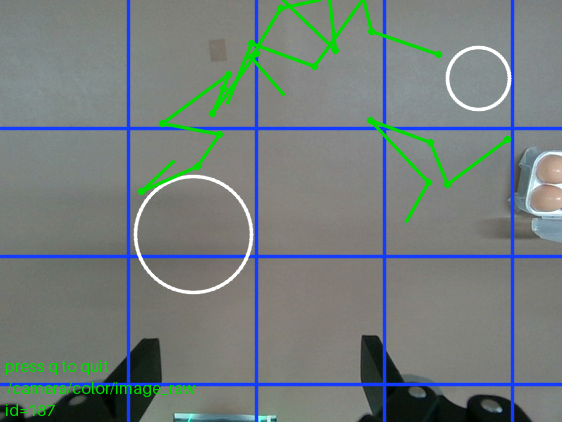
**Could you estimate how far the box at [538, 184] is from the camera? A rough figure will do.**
51 cm.

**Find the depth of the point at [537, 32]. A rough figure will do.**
49 cm.

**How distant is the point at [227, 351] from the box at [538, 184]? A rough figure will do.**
57 cm.

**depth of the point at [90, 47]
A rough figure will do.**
49 cm.

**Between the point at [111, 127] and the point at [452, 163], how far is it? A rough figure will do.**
53 cm.

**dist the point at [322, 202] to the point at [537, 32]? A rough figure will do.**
40 cm.

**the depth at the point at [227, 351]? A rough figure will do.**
61 cm.

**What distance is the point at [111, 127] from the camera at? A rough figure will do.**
51 cm.

